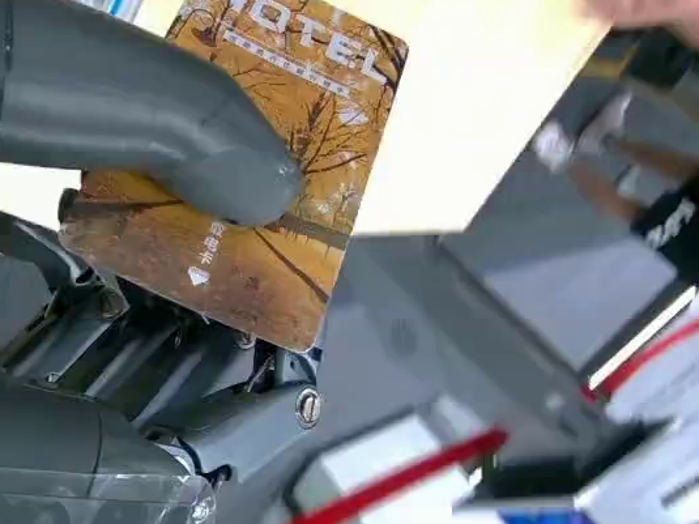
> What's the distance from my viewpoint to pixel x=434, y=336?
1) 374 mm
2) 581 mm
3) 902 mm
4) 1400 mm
4
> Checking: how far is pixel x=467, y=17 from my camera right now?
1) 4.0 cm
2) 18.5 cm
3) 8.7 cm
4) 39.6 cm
4
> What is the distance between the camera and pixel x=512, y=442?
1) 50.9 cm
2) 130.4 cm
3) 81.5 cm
2
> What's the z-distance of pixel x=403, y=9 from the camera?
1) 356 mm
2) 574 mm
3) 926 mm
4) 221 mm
1
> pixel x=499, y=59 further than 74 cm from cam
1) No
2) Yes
1
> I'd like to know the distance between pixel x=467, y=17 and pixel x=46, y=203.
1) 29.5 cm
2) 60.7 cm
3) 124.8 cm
1
